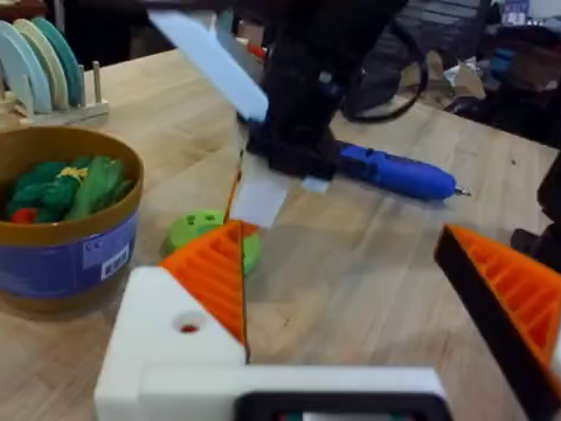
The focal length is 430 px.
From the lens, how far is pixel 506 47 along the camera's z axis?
6.037ft

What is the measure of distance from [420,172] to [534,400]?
477 mm

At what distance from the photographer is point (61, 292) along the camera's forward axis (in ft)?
0.96

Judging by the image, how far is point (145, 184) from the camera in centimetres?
48.4

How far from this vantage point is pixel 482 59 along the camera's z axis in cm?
190.0

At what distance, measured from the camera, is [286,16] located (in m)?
0.26

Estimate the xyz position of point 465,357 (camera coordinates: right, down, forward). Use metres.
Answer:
(0.160, 0.127, 0.384)

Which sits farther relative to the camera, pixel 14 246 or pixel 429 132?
pixel 429 132

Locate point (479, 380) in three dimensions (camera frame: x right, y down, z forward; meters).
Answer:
(0.163, 0.140, 0.366)

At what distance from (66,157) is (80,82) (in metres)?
0.23

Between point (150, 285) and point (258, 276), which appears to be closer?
point (150, 285)

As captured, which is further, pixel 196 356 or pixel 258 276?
pixel 258 276

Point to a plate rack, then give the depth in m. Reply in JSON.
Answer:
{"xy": [60, 117], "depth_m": 0.542}

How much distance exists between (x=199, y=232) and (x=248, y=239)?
0.05 metres

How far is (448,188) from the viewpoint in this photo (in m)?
0.57

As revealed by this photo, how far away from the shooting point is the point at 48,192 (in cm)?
29.0

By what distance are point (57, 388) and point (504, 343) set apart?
27.0 cm

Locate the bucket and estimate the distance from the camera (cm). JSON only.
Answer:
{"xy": [42, 253], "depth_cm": 26.5}

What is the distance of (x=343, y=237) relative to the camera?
1.587 feet
